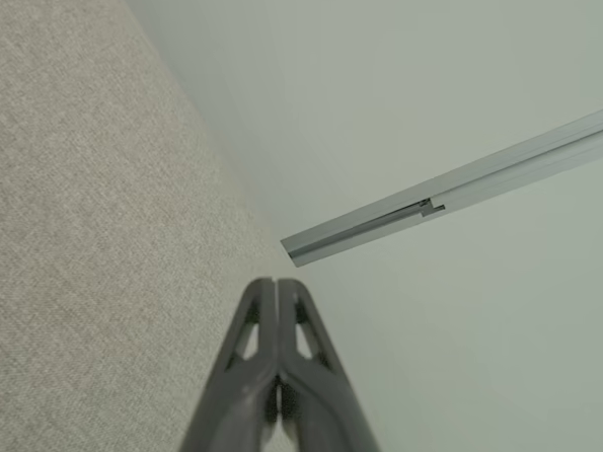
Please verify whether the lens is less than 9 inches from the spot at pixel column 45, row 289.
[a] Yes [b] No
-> a
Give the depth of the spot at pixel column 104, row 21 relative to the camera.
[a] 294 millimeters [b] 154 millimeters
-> a
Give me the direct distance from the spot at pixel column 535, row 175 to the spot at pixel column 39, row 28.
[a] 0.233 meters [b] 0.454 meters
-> b
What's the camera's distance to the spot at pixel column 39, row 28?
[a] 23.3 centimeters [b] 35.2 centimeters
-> a
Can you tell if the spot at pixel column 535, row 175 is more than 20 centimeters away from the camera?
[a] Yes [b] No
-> a
